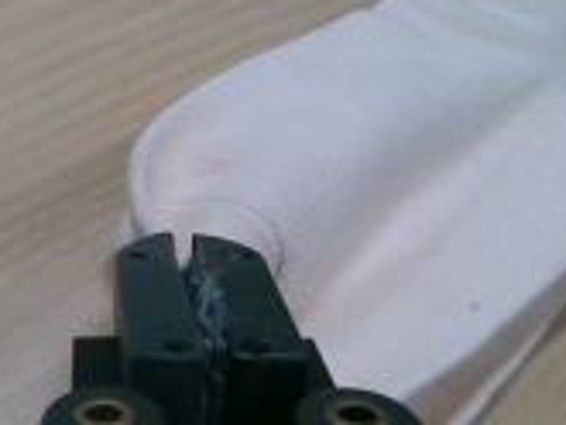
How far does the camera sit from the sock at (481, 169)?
18.5cm
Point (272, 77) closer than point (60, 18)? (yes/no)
yes
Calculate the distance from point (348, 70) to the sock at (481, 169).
3.8cm
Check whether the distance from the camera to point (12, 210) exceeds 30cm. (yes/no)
no
